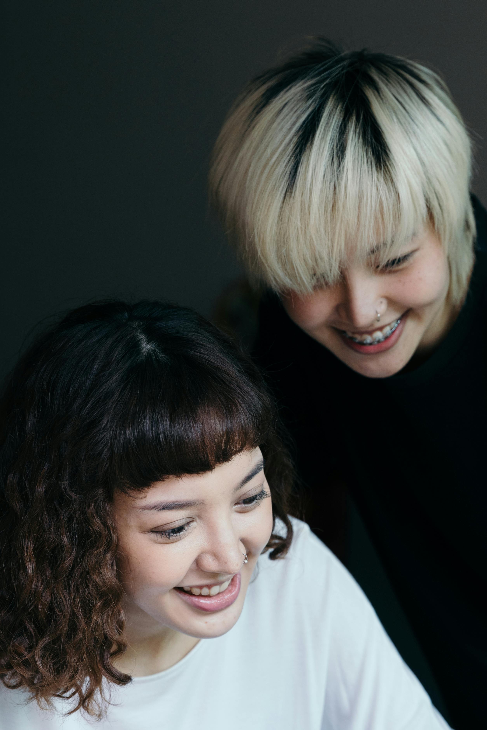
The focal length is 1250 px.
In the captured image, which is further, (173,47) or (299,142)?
(173,47)

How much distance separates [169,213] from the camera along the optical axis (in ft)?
10.2

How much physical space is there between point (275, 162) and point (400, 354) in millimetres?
263

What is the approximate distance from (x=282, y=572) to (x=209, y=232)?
5.39 feet

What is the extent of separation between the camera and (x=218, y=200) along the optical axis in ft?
4.81

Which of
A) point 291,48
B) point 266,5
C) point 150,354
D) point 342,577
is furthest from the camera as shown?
point 266,5

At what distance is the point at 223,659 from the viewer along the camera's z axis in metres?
1.41

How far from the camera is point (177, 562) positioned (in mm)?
1186

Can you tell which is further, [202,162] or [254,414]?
[202,162]

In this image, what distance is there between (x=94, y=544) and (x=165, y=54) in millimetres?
2102

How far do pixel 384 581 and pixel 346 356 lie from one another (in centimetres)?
134

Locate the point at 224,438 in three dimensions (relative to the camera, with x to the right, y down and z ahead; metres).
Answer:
(-0.02, 0.07, 1.19)

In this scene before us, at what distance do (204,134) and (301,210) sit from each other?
1.75m

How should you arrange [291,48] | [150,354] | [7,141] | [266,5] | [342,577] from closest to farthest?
1. [150,354]
2. [342,577]
3. [291,48]
4. [266,5]
5. [7,141]

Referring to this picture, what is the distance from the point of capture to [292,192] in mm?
1328

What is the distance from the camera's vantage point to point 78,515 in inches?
47.0

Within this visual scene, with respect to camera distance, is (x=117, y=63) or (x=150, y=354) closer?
(x=150, y=354)

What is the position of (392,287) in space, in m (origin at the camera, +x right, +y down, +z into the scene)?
(0.16, -0.08, 1.36)

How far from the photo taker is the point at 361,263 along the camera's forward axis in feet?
4.39

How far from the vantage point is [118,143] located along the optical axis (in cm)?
322

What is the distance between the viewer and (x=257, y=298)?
2208mm

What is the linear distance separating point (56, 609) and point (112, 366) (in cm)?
25

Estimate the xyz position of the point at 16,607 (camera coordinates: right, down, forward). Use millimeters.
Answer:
(-225, 240, 1234)
